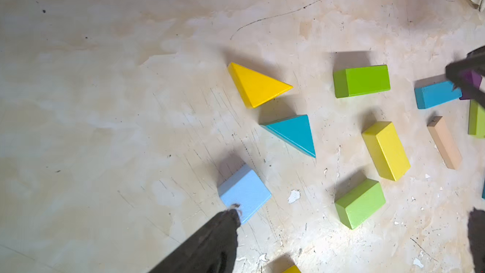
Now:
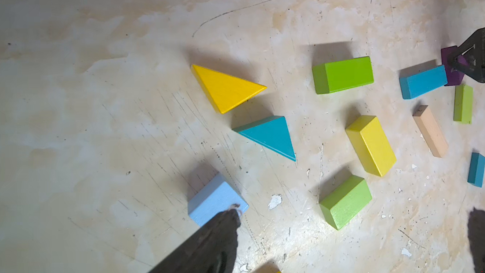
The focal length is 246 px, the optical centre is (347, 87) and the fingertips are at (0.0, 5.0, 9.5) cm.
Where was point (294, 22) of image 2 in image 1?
[318, 31]
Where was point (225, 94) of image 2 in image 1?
[256, 89]
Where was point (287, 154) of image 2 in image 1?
[308, 150]
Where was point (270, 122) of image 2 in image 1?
[294, 119]
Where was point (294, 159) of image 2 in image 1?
[314, 156]
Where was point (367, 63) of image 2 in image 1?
[385, 71]
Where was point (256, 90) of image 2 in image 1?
[283, 89]
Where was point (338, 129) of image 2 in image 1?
[355, 133]
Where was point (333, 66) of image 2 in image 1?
[352, 72]
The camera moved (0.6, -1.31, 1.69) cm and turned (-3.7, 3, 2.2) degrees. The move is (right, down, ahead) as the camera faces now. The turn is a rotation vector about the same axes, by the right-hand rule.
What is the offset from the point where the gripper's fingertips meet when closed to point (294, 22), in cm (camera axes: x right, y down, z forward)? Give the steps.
Match in image 1: (318, 31)
Lens distortion: small
With the camera's turn undone = (318, 31) rotated by (3.7, -3, -2.2) degrees = (302, 15)
Shift in x = 302 − 294 = 8 px, too small to triangulate
Depth ≈ 26.1 cm
Right of the camera ≈ -5.7 cm
Down from the camera ≈ -6.4 cm
From the fingertips = (right, down, depth) − fingertips = (-5.7, -6.4, 26.1) − (0.0, 5.0, 9.5) = (-5.7, -11.4, 16.6) cm
Between the fingers? no
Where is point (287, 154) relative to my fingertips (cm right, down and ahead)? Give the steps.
Match in image 1: (308, 150)
Lens distortion: small
With the camera's turn undone = (308, 150) rotated by (3.7, -3, -2.2) degrees = (297, 136)
Shift in y = 136 − 154 = -18 px
Pixels from centre = 136 − 87 = 49 px
Depth = (focal length × move down − pixels from centre × move ahead) / shift = (246 × (-1.31) − 49 × 1.69) / (-18) = (-322.26 − 82.81) / (-18) = -405.07 / (-18) = 22.5 cm
Right of the camera ≈ -5.5 cm
Down from the camera ≈ 5.8 cm
From the fingertips = (right, down, depth) − fingertips = (-5.5, 5.8, 22.5) − (0.0, 5.0, 9.5) = (-5.5, 0.8, 13.0) cm
Between the fingers? no
